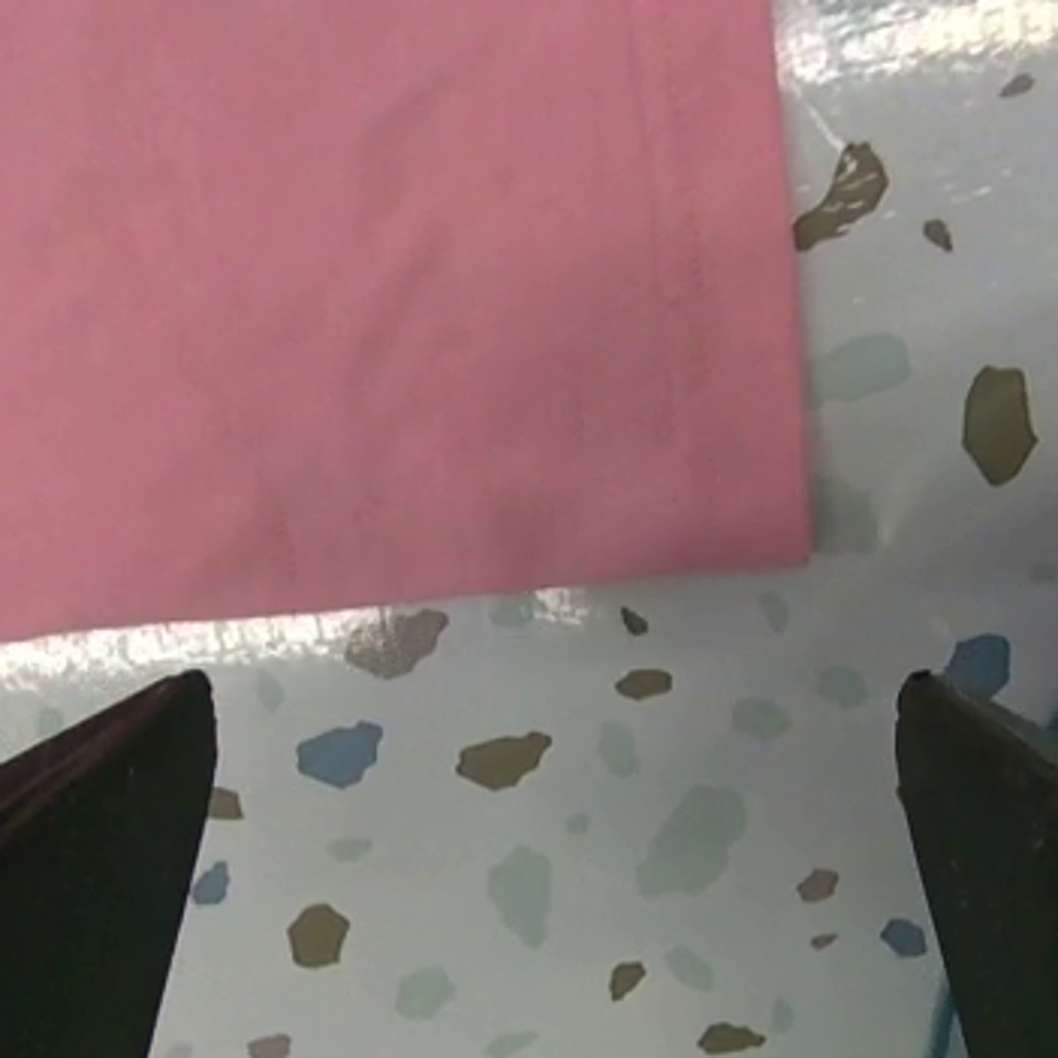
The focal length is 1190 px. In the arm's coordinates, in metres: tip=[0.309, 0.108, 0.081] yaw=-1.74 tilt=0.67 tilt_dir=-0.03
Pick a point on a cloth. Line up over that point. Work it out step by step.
Cloth: at (113, 221)
Where the gripper would land: (597, 580)
Gap right in the image: about -0.085 m
Gap up in the image: about 0.064 m
Image right, in the arm's axes = (cos(yaw), sin(yaw)) = (cos(-1.74), sin(-1.74)) = (-0.168, -0.986)
Image up, in the arm's axes = (-sin(yaw), cos(yaw)) = (0.986, -0.168)
Move = gap right * image right + gap up * image up = -0.085 * (-0.168, -0.986) + 0.064 * (0.986, -0.168) = (0.077, 0.073) m
Goal = tip + move = (0.309, 0.108) + (0.077, 0.073) = (0.386, 0.181) m
Length of the move = sqrt(0.077^2 + 0.073^2) = 0.106 m
Lined up to begin with (within 0.02 m)? 0.106 >= 0.02, so no
